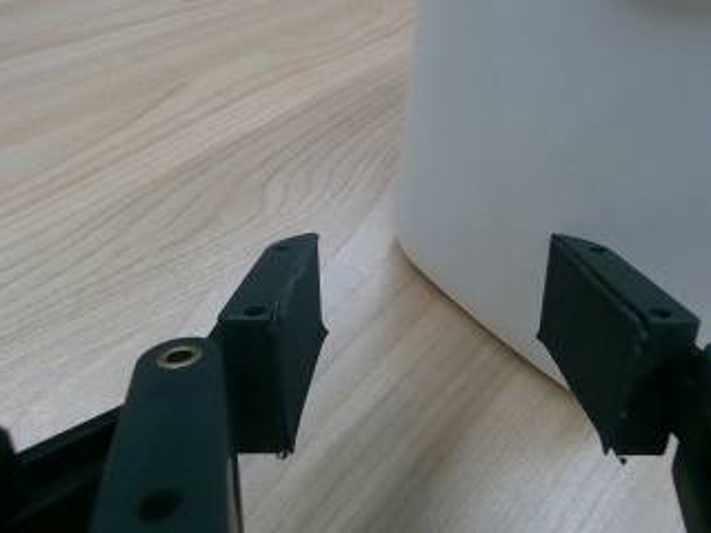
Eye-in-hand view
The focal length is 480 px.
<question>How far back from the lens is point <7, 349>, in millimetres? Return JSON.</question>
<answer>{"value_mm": 137}</answer>
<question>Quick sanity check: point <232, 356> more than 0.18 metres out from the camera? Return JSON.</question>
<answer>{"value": false}</answer>
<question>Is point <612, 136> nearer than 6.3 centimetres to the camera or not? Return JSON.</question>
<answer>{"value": false}</answer>
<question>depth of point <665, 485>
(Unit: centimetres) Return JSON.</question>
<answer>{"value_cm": 12.2}</answer>
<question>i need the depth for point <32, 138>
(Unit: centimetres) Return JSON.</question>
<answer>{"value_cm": 18.6}</answer>
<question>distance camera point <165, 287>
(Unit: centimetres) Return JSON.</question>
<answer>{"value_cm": 15.1}</answer>
